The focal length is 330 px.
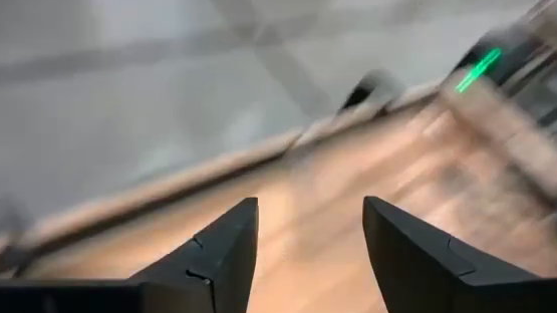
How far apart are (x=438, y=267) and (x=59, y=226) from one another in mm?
403

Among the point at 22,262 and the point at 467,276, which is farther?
the point at 22,262

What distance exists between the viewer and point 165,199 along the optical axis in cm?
40.9

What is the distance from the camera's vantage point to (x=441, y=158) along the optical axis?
590 millimetres

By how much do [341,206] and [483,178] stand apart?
304 millimetres

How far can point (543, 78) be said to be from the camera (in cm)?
219.5

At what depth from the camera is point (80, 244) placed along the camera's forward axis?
36.2 centimetres

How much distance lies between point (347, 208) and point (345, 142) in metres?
0.12

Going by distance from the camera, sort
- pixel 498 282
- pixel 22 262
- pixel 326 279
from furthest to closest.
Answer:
pixel 326 279 > pixel 22 262 > pixel 498 282

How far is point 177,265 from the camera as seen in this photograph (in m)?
0.06

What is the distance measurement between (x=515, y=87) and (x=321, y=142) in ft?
8.18

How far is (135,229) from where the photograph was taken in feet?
1.27

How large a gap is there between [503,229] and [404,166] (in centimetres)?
18.8

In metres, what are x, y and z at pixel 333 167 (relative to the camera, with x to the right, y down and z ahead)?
(0.088, 0.017, 0.516)

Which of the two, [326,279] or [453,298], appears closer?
[453,298]

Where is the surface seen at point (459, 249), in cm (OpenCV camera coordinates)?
(3.8, 2.0, 6.8)

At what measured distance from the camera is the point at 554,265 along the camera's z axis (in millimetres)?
509

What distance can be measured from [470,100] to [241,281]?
0.76 metres

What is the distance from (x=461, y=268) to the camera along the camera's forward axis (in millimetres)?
60

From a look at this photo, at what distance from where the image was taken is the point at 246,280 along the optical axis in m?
0.09

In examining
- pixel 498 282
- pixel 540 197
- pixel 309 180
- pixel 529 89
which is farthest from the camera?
pixel 529 89

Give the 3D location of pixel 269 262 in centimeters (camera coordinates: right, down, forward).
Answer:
(-1.1, 13.2, 40.4)

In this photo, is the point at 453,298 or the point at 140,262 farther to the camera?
the point at 140,262
